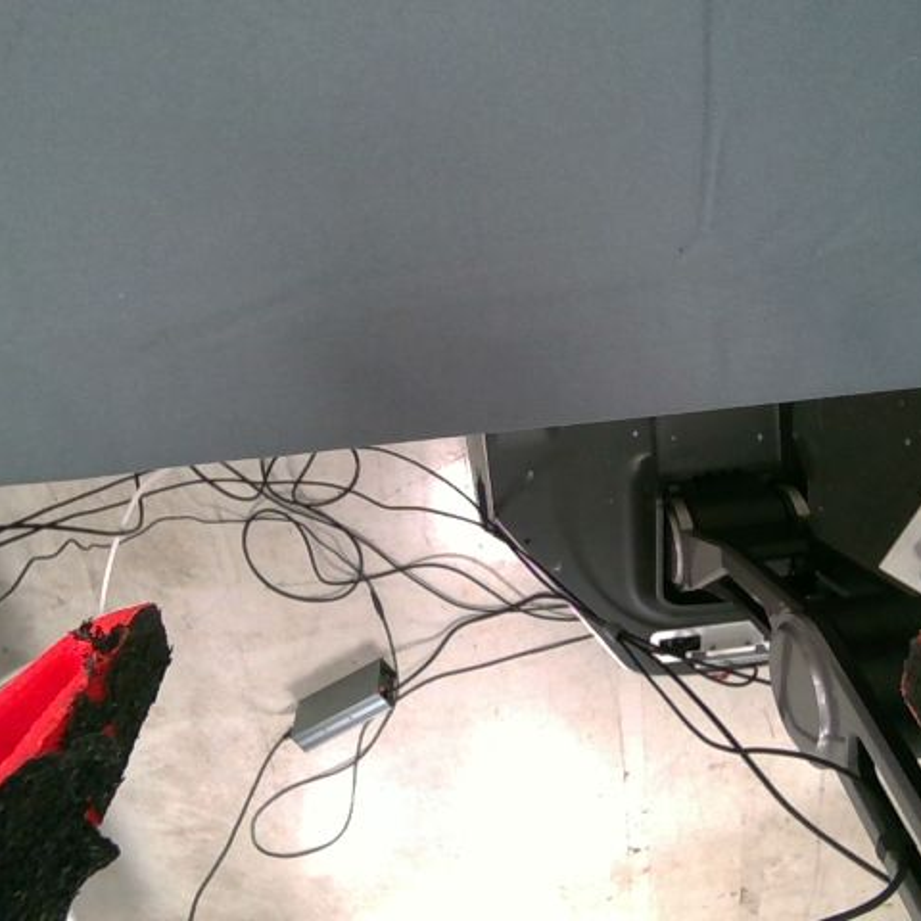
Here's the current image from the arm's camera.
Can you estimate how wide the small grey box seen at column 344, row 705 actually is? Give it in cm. That'd be about 9.1 cm.
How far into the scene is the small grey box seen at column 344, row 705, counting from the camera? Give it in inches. I'd say 53.5 in.
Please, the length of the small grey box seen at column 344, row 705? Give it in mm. It's about 217 mm long.
